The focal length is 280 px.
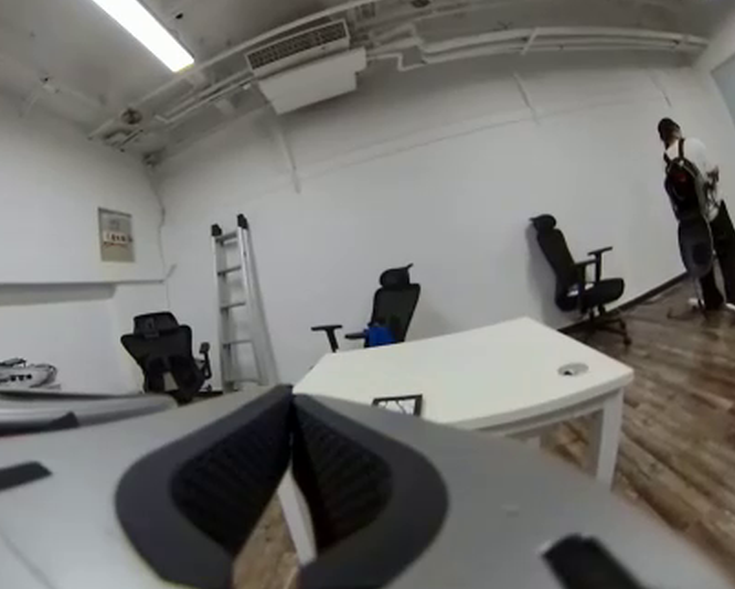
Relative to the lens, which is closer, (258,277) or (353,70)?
(353,70)

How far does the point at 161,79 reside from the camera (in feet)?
5.362

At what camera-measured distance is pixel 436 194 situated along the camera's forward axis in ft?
8.507

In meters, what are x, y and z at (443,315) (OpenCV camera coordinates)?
(0.714, 0.203, 2.681)

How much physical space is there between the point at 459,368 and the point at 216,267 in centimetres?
251.2

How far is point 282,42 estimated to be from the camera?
1.578 meters

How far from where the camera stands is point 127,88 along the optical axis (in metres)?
1.490

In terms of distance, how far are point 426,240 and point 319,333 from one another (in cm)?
137.4

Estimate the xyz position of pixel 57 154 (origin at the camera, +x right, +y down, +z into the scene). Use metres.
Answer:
(-2.695, -1.181, 1.250)

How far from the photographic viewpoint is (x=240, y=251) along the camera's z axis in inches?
96.42

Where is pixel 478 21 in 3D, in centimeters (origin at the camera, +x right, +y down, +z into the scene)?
(140.8, -279.3, 214.0)

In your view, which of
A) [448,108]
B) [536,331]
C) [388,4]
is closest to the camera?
[536,331]

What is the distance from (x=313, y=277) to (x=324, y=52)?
2.078 metres

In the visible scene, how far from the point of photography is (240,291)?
263.5 centimetres

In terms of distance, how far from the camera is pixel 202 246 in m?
2.664

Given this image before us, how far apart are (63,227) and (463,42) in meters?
3.936

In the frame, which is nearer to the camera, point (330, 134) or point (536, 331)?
point (536, 331)

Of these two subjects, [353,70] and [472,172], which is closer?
[353,70]

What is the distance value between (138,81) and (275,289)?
2.543 m

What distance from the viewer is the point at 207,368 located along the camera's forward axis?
84.30 inches

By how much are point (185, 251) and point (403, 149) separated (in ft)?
8.706

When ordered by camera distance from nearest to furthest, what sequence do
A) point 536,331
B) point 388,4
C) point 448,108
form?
point 536,331 < point 388,4 < point 448,108

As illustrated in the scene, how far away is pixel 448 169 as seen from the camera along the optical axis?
2.568 metres
